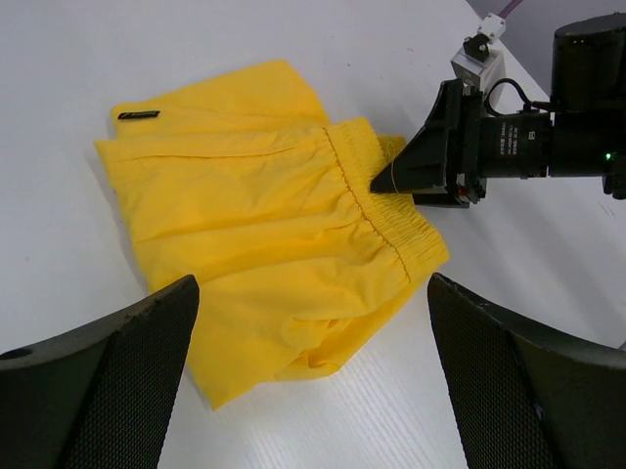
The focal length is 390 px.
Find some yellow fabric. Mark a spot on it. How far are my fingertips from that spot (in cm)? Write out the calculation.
Where the fingertips would meet: at (309, 283), depth ≈ 14.9 cm
Yellow fabric: at (242, 191), depth ≈ 38.7 cm
Forward = object depth − fingertip depth = 38.7 − 14.9 = 23.8 cm
Right of the fingertips ≈ -7.0 cm
Down from the fingertips ≈ -6.4 cm
Straight-line distance = √(forward² + right² + down²) = √(23.8² + (-7.0)² + (-6.4)²) = 25.6 cm
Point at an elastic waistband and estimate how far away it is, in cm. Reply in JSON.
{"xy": [394, 217], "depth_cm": 40.0}
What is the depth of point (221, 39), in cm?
48.0
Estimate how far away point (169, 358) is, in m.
0.12
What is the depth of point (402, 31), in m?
0.57
